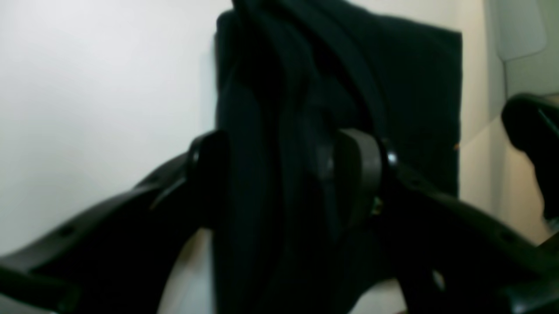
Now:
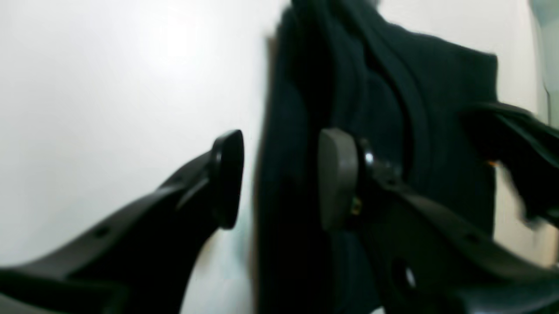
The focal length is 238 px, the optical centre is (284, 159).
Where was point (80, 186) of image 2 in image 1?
out of view
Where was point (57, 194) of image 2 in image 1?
out of view
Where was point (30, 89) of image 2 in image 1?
out of view
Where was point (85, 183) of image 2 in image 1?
out of view
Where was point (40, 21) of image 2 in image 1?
out of view
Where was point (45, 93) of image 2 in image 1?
out of view
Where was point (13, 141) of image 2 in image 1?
out of view
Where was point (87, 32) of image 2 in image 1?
out of view
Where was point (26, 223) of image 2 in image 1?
out of view
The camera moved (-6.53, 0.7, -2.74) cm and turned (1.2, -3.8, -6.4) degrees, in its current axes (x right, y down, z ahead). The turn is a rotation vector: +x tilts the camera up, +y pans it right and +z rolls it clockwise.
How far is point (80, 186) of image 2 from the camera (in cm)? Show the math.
In image 1: out of view, so can't triangulate
Estimated depth: about 10.2 cm
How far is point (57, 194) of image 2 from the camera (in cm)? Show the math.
In image 1: out of view, so can't triangulate
Estimated depth: about 9.8 cm
